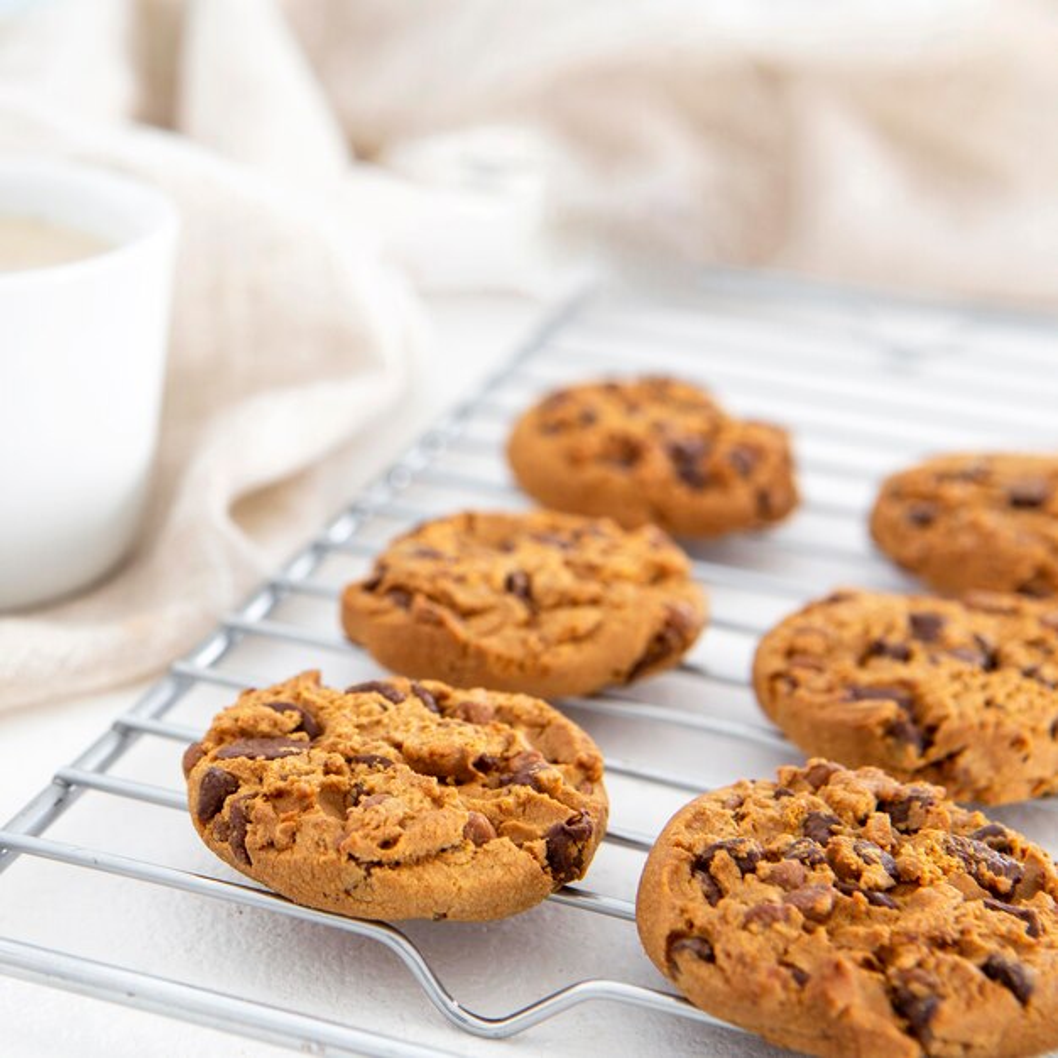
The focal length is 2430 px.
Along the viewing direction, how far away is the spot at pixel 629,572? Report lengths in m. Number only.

0.444

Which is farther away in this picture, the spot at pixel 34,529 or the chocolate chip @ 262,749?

spot at pixel 34,529

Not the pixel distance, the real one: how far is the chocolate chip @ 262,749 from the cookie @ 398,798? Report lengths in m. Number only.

0.026

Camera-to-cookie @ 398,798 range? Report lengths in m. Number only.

0.362

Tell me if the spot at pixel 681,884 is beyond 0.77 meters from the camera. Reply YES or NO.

NO.

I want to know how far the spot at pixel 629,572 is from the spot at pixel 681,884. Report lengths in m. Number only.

0.102

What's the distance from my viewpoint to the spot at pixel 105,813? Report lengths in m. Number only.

0.397

